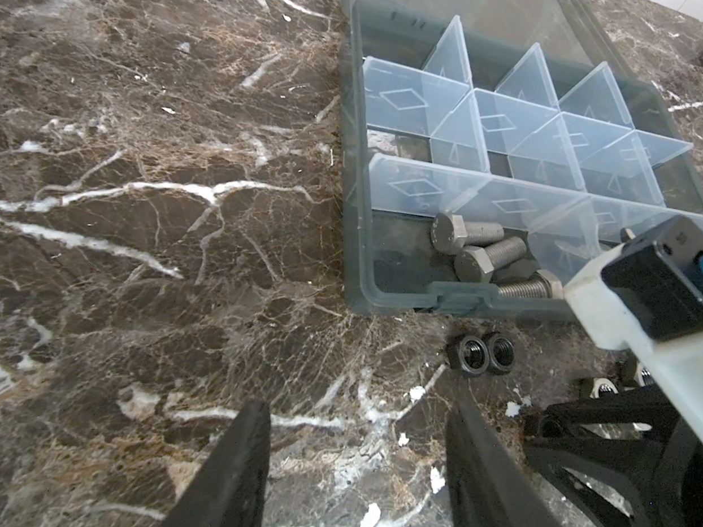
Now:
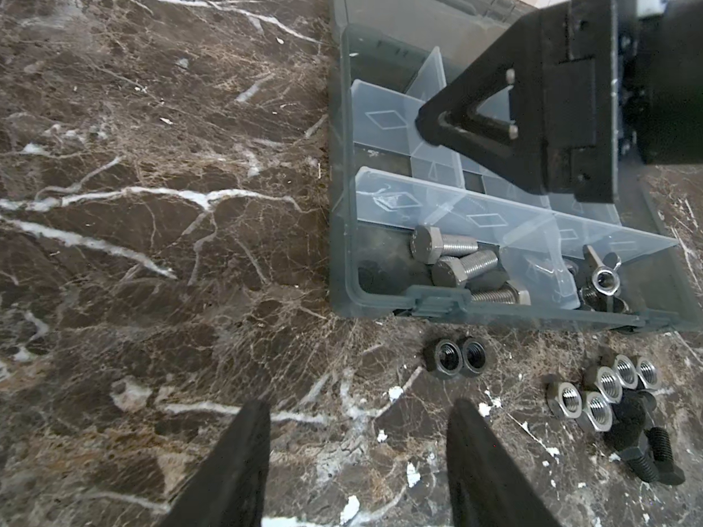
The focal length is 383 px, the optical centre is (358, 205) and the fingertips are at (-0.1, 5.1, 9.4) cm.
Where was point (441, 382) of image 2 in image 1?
[466, 380]
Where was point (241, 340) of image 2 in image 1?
[252, 341]
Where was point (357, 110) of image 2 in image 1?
[370, 90]
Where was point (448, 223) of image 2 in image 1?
[472, 210]
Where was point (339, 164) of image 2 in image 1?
[352, 149]
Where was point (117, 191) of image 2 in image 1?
[119, 188]
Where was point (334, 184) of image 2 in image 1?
[347, 172]
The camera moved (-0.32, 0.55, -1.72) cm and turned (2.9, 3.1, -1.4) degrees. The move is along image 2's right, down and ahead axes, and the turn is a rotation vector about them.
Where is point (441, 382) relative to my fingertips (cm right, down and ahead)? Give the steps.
Same point in image 1: (466, 380)
Lens distortion: small
With the camera's turn undone = (466, 380) rotated by (-2.9, -3.1, 1.4) degrees = (442, 404)
Parallax in y = 404 - 382 = 22 px
Pixels from centre = 404 - 205 = 199 px
Depth = (focal length * move down - pixels from centre * move ahead) / parallax = (383 * 0.55 - 199 * (-1.72)) / 22 = (210.65 - (-342.28)) / 22 = 552.93 / 22 = 25.1 cm
Right of the camera ≈ 5.5 cm
Down from the camera ≈ 10.9 cm
From the fingertips = (right, down, depth) - fingertips = (5.5, 10.9, 25.1) - (-0.1, 5.1, 9.4) = (5.6, 5.8, 15.7) cm
Between the fingers? no
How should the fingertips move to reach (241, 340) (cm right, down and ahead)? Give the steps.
Same point in image 1: (252, 341)
Lens distortion: small
With the camera's turn undone = (252, 341) rotated by (-2.9, -3.1, 1.4) degrees = (223, 363)
Parallax in y = 363 - 340 = 23 px
Pixels from centre = 363 - 205 = 158 px
Depth = (focal length * move down - pixels from centre * move ahead) / parallax = (383 * 0.55 - 158 * (-1.72)) / 23 = (210.65 - (-271.76)) / 23 = 482.41 / 23 = 21.0 cm
Right of the camera ≈ -6.4 cm
Down from the camera ≈ 6.9 cm
From the fingertips = (right, down, depth) - fingertips = (-6.4, 6.9, 21.0) - (-0.1, 5.1, 9.4) = (-6.3, 1.8, 11.6) cm
Between the fingers? no
